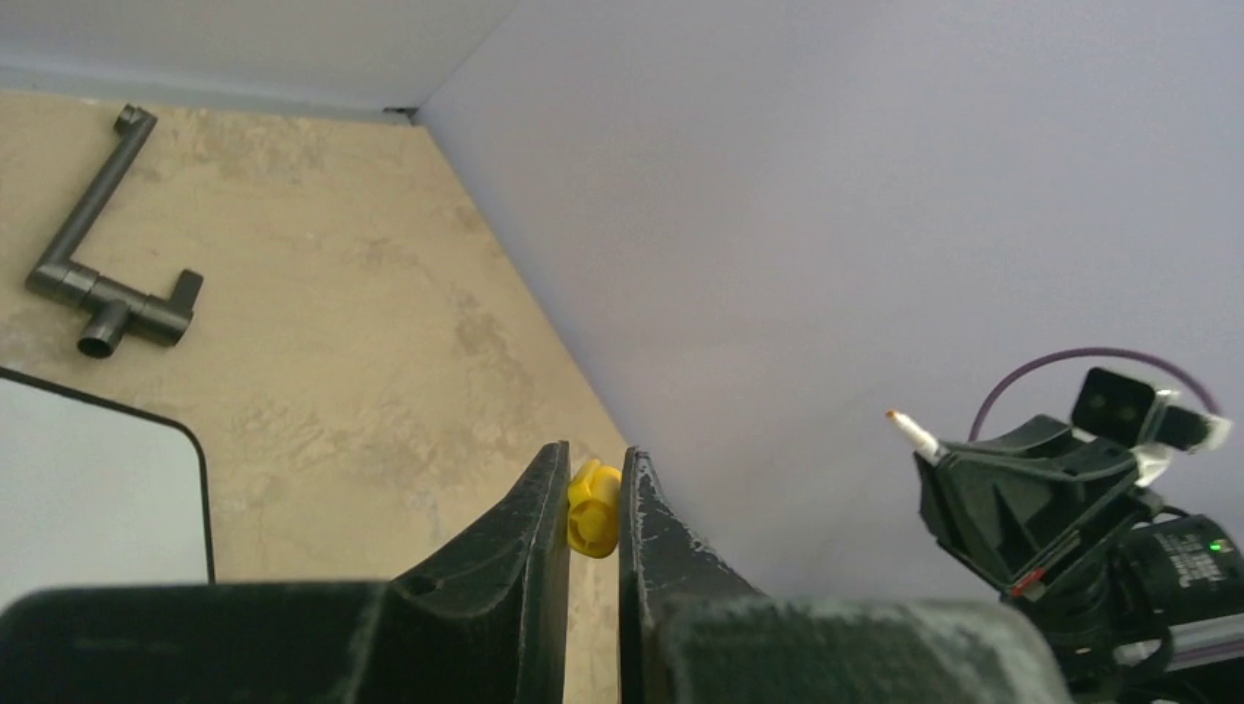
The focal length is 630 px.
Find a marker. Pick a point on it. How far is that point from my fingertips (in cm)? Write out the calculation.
Where the fingertips would meet: pixel (597, 461), depth: about 14.8 cm
Marker: pixel (926, 443), depth: about 30.4 cm
Forward = object depth - fingertip depth = 30.4 - 14.8 = 15.6 cm
Right of the fingertips: about 15.1 cm
Down from the fingertips: about 1.8 cm
Straight-line distance = sqrt(forward^2 + right^2 + down^2) = sqrt(15.6^2 + 15.1^2 + 1.8^2) = 21.8 cm
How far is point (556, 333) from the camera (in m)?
0.89
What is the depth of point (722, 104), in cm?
73.4
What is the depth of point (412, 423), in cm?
60.1
